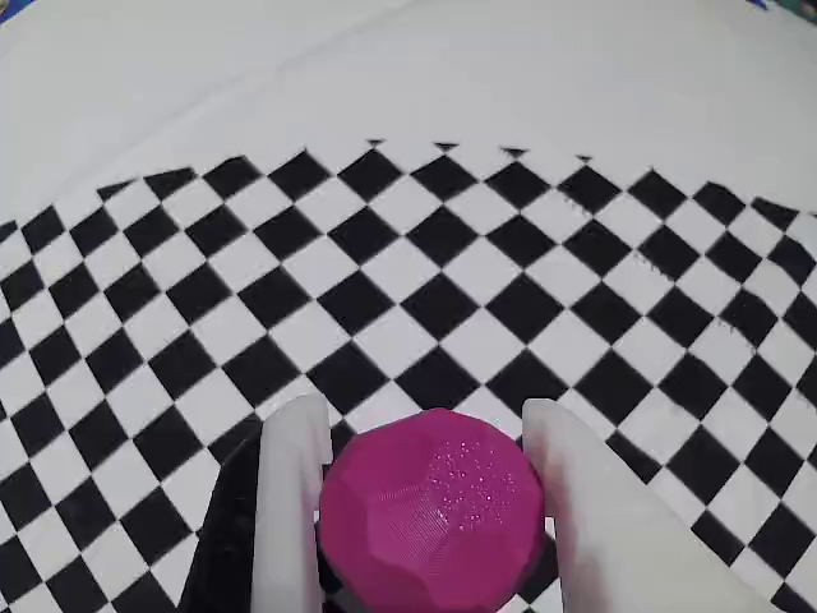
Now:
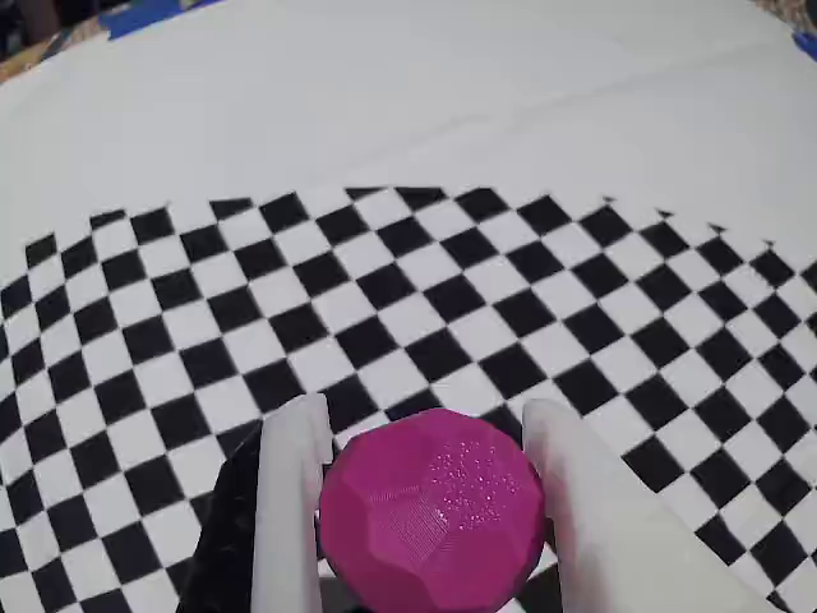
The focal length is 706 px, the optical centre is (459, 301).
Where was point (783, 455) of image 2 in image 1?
[618, 426]
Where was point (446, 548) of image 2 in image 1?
moved
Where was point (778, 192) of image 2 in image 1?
[595, 97]
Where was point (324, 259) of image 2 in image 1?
[75, 275]
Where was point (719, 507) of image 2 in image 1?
hidden
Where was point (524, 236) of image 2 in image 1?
[274, 206]
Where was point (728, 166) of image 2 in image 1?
[529, 77]
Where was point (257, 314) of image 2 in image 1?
[18, 348]
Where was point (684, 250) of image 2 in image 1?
[470, 187]
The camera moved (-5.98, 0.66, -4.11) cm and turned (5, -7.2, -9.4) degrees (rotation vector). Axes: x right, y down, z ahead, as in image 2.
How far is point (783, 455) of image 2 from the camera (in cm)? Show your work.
In image 1: (618, 426)
Lens distortion: too large to triangulate
Depth ≈ 24.1 cm
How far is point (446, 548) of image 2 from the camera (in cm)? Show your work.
In image 1: it moved, so can't triangulate
Depth ≈ 8.8 cm
